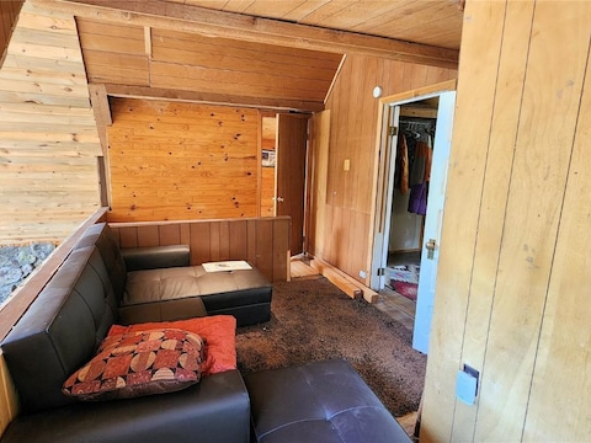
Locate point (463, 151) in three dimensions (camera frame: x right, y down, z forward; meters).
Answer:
(0.52, -0.21, 1.10)

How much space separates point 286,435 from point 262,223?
8.55 ft

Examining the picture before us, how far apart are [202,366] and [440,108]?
211 centimetres

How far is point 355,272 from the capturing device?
3.90 m

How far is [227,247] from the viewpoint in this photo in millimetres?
3658

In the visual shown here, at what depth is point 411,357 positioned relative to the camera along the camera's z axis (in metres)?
2.54

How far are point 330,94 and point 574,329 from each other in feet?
12.8

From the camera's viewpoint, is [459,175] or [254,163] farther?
[254,163]

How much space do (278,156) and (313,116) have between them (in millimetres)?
696

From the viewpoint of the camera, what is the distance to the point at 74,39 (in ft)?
9.74

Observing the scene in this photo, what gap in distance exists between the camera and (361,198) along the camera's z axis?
12.2 ft

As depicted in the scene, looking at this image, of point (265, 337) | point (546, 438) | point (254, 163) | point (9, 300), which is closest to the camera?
point (546, 438)

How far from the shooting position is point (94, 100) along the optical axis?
3492mm

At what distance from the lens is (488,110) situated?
1.02m

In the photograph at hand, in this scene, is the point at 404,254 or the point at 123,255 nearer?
the point at 123,255

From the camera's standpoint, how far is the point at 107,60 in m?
3.27

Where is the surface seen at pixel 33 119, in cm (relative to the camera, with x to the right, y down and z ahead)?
(-253, -98, 340)

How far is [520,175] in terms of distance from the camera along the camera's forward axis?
95cm

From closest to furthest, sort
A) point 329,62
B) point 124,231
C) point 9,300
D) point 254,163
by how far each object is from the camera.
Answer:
point 9,300
point 124,231
point 329,62
point 254,163

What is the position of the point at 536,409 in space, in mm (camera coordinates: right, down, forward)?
(629, 492, 943)

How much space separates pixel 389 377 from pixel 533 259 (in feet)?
5.40

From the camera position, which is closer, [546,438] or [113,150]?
[546,438]

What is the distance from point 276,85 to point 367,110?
44.7 inches
